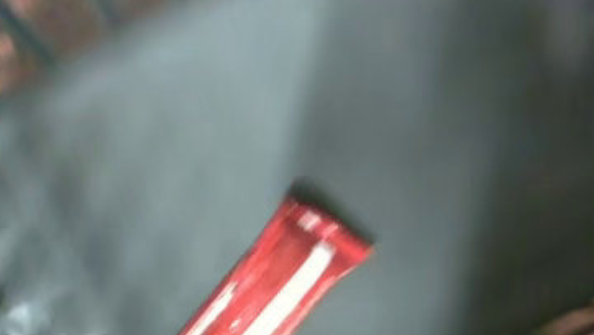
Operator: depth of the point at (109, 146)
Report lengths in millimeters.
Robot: 278 mm
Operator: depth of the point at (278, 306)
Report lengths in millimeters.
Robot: 275 mm
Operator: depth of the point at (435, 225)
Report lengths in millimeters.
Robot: 302 mm
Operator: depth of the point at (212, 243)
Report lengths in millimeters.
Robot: 282 mm
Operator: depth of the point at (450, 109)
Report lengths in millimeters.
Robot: 312 mm
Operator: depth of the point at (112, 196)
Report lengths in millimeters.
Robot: 276 mm
